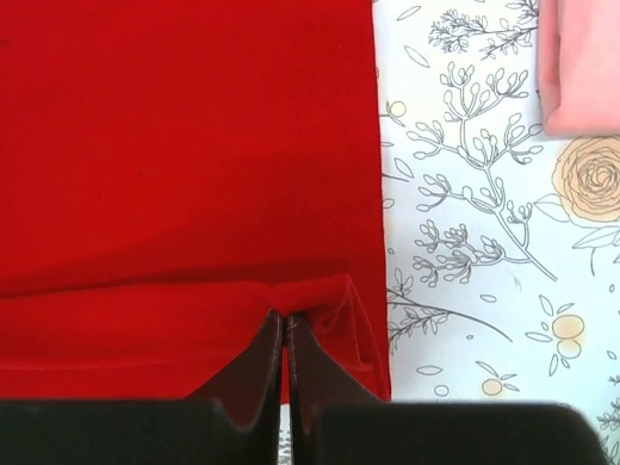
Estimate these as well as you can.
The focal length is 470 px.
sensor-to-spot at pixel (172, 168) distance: 23.0 centimeters
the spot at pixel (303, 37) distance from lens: 21.4 centimeters
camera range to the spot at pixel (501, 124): 20.4 centimeters
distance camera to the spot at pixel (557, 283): 20.5 centimeters
